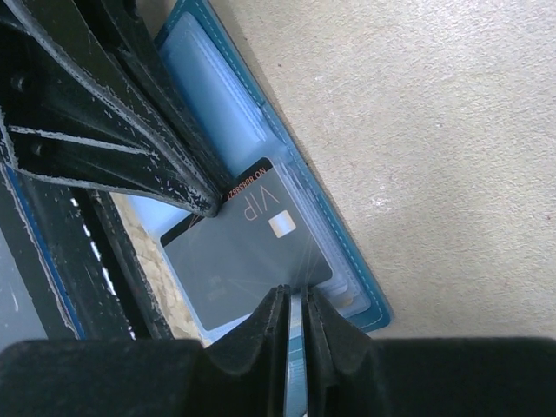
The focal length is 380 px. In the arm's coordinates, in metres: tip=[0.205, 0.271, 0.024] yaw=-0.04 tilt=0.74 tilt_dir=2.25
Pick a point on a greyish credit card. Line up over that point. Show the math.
Greyish credit card: pixel (239, 252)
Spot straight below the gripper: (318, 288)
Gap right in the image: about -0.036 m
Gap up in the image: about 0.012 m
Image right, in the arm's axes = (cos(yaw), sin(yaw)) = (cos(-0.04), sin(-0.04)) = (0.999, -0.040)
Image up, in the arm's axes = (-sin(yaw), cos(yaw)) = (0.040, 0.999)
Move = gap right * image right + gap up * image up = -0.036 * (0.999, -0.040) + 0.012 * (0.040, 0.999) = (-0.035, 0.013) m
Goal = tip + move = (0.205, 0.271) + (-0.035, 0.013) = (0.170, 0.284) m
Distance to move = sqrt((-0.035)^2 + 0.013^2) = 0.037 m
Lined up to begin with (within 0.02 m)? 0.037 >= 0.02, so no
